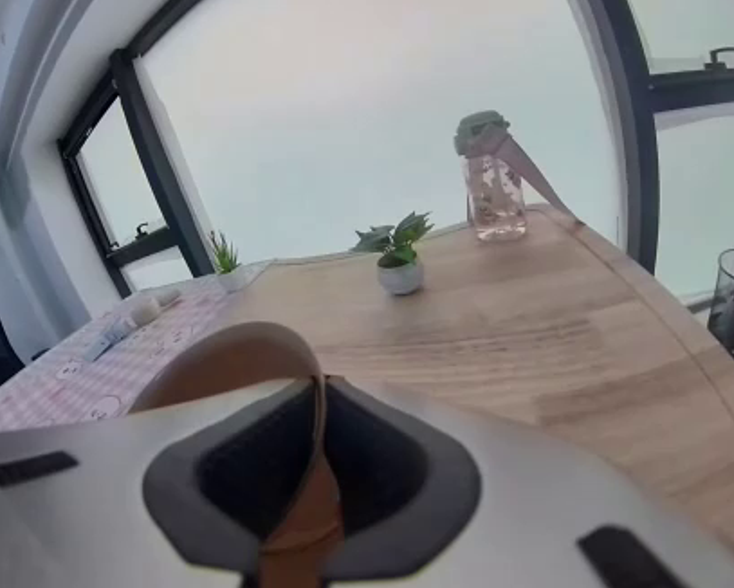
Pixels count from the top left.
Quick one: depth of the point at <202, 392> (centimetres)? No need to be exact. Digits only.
14

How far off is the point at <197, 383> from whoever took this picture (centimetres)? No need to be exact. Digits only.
14

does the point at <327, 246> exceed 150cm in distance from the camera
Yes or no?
No.

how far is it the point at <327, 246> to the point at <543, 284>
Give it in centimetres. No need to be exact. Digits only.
80

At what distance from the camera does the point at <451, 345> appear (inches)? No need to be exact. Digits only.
10

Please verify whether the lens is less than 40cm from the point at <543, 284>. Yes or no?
Yes.

